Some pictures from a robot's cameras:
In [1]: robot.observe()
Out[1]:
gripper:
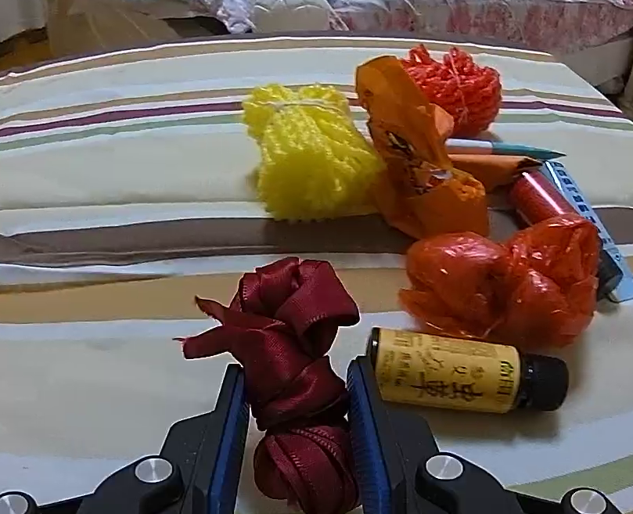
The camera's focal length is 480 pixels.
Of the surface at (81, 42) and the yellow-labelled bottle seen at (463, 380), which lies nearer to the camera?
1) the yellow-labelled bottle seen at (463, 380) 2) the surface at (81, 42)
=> 1) the yellow-labelled bottle seen at (463, 380)
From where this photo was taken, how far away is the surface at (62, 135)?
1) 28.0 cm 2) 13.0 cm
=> 1) 28.0 cm
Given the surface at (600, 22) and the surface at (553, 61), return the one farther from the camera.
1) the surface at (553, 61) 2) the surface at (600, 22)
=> 2) the surface at (600, 22)
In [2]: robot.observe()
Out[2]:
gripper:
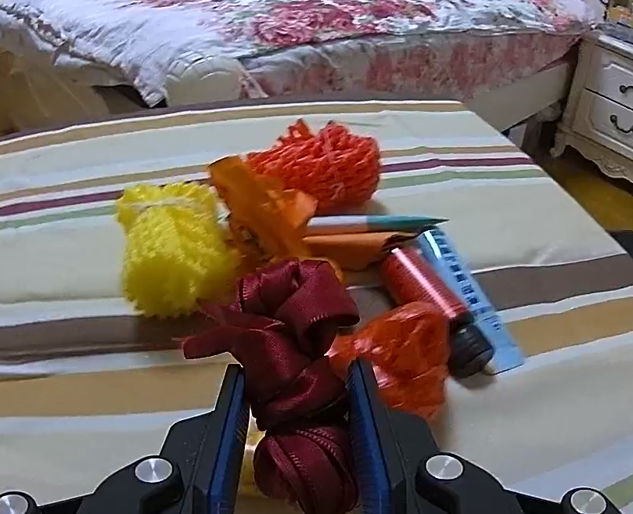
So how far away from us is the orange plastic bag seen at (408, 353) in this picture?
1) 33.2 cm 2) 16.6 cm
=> 2) 16.6 cm
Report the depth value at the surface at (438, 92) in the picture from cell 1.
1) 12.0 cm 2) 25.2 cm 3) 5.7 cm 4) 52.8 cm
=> 2) 25.2 cm
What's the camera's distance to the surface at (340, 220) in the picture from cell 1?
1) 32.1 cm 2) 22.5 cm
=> 2) 22.5 cm
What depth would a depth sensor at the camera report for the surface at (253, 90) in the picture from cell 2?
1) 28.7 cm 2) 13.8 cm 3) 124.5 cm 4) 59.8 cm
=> 4) 59.8 cm
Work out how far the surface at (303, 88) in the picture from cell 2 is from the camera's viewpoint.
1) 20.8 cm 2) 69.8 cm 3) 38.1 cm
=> 2) 69.8 cm
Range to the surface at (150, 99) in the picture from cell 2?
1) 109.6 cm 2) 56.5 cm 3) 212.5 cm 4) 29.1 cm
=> 2) 56.5 cm
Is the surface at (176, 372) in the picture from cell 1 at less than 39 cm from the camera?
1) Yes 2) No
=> 1) Yes
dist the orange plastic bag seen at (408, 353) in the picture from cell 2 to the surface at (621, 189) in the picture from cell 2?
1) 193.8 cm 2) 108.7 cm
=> 1) 193.8 cm
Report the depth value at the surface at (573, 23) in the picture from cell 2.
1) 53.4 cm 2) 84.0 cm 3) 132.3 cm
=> 3) 132.3 cm
